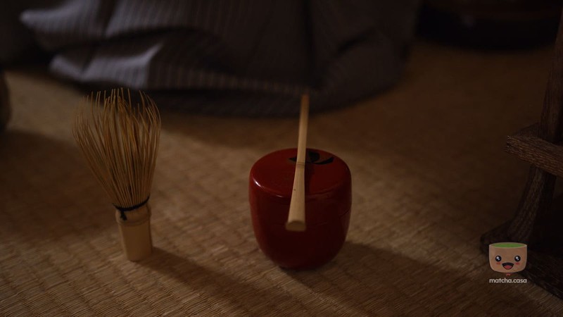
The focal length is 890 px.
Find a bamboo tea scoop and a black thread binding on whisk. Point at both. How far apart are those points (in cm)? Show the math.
Bamboo tea scoop: at (300, 173), depth ≈ 57.6 cm
Black thread binding on whisk: at (130, 208), depth ≈ 60.9 cm
Difference in the image plane ≈ 11.8 cm
Depth difference = 60.9 − 57.6 = 3.3 cm
Distance = √(difference in the image plane² + depth difference²) = √(11.8² + 3.3²) = 12.3 cm
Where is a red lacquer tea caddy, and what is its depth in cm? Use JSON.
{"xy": [317, 208], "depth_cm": 57.6}
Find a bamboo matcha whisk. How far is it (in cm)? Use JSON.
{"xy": [123, 159], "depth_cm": 59.5}
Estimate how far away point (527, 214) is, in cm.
61.5
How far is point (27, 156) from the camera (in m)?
0.766
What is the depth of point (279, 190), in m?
0.576
